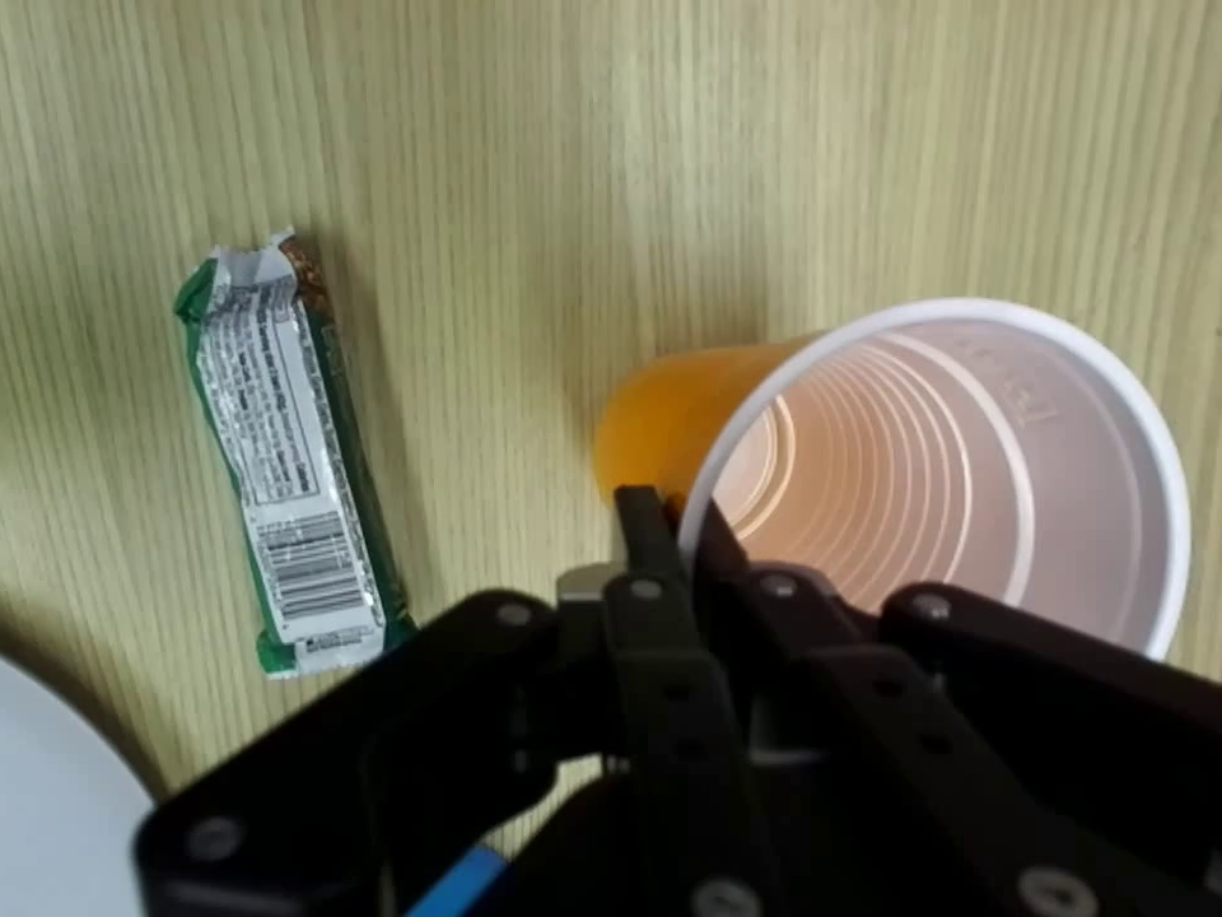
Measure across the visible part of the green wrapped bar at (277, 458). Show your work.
True size ≈ 4.0 cm
Endpoints: (228, 470), (361, 438)
Size in pixels = √((361 - 228)² + (470 - 438)²) = 137 px
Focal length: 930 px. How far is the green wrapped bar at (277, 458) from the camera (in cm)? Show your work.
Depth = focal length · true size / size in pixels = 930 · 4.0 / 137 = 27.2 cm
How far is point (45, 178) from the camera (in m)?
0.28
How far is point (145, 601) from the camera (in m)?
0.31
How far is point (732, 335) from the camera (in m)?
0.29
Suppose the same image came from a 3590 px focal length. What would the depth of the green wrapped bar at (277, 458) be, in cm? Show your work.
Depth = focal length · true size / size in pixels = 3590 · 4.0 / 137 = 104.8 cm
